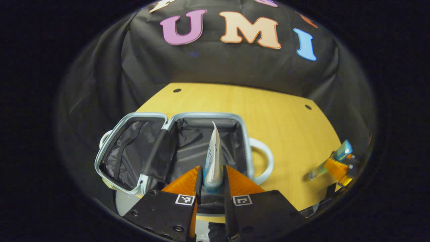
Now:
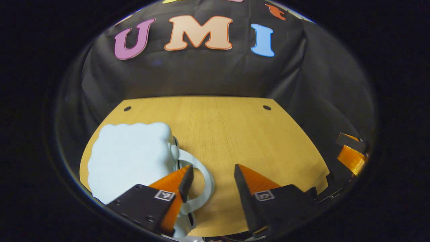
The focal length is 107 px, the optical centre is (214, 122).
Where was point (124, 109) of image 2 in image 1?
[173, 91]
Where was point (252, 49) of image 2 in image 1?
[298, 51]
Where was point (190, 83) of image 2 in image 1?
[242, 75]
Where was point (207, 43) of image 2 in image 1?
[259, 41]
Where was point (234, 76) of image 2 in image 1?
[282, 73]
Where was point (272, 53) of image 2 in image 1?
[314, 58]
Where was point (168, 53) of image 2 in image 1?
[222, 44]
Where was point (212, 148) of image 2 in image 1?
[264, 134]
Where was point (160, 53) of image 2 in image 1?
[214, 43]
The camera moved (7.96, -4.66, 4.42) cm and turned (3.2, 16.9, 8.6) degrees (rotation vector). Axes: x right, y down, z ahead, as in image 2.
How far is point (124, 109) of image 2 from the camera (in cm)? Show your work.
Match in image 1: (173, 91)
Lens distortion: too large to triangulate
Depth ≈ 47.5 cm
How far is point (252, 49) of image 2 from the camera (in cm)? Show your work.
Match in image 1: (298, 51)
Lens distortion: too large to triangulate
Depth ≈ 43.8 cm
